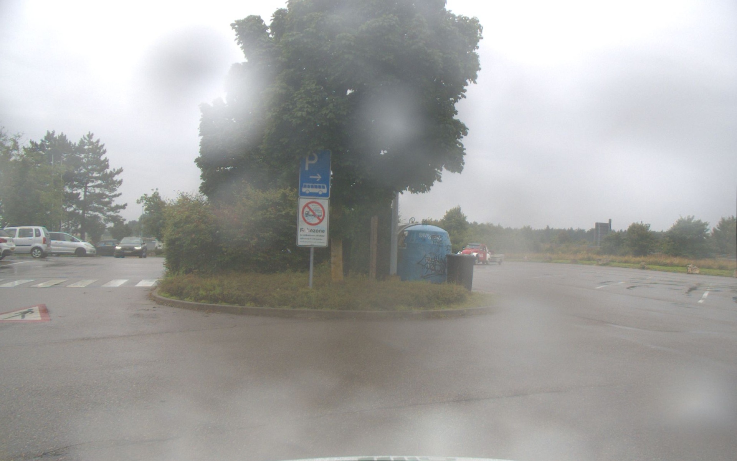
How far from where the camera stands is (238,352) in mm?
7588

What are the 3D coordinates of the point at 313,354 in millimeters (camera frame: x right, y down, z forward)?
(-743, 1478, 7541)

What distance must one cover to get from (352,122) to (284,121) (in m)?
1.26

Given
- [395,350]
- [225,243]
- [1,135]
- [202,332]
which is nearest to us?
[395,350]

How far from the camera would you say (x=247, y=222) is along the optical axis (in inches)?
622

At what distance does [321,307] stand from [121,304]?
3.93 metres

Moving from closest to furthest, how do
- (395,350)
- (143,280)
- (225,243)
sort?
(395,350) → (225,243) → (143,280)

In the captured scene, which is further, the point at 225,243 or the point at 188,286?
the point at 225,243

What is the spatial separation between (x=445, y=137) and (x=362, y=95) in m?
1.72

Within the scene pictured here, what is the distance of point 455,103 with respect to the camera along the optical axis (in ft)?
40.3

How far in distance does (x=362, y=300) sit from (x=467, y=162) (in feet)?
11.2

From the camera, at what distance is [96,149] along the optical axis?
6801 centimetres

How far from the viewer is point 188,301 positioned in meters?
11.6

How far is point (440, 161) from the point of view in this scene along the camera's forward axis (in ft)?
39.8

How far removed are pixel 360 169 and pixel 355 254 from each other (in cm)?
536

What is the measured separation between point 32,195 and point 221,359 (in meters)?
52.8

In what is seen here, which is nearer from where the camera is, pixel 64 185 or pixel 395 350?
pixel 395 350

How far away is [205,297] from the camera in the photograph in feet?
38.4

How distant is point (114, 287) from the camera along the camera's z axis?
15752mm

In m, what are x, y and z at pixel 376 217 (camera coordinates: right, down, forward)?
(0.05, -0.24, 16.60)

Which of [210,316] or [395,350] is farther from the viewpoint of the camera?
[210,316]

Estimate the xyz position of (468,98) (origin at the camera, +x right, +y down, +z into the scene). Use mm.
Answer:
(1902, -2490, 12618)

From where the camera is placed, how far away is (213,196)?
22.2 meters
